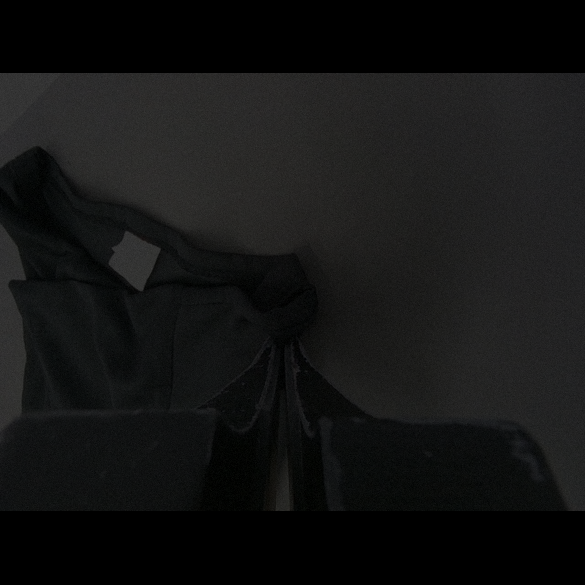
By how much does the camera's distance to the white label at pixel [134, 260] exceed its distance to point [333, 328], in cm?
4.8cm
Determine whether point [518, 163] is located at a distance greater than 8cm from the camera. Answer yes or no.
Yes
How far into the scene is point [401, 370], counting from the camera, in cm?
13.9cm
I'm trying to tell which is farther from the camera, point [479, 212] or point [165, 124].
Point [165, 124]
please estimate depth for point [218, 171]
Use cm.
17.0cm
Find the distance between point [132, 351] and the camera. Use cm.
20.1cm
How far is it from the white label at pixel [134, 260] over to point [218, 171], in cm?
7.2cm
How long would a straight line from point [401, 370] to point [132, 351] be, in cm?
14.7cm
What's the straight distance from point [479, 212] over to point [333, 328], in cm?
6.9cm
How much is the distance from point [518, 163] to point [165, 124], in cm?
16.0cm
